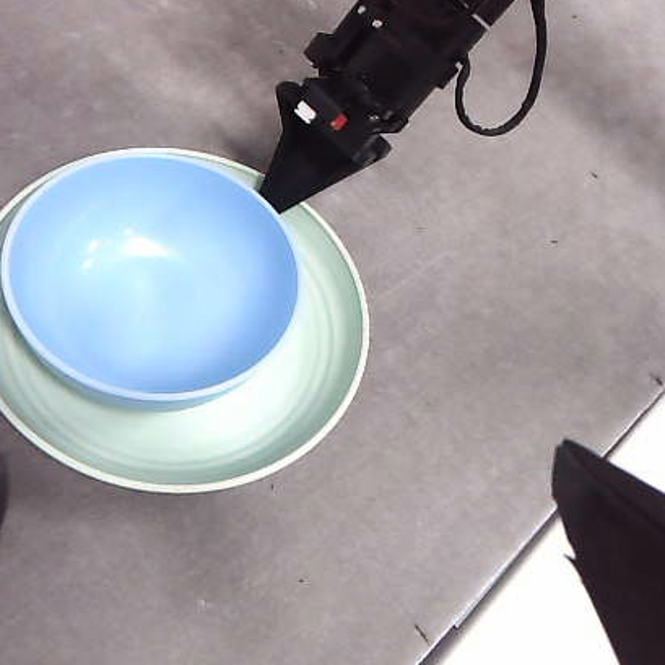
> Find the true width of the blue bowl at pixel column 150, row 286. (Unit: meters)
0.135 meters
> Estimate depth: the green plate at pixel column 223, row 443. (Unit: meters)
0.358 meters
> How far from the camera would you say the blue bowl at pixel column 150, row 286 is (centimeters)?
40.0 centimeters
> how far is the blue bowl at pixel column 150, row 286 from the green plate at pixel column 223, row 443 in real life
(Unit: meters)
0.097 meters
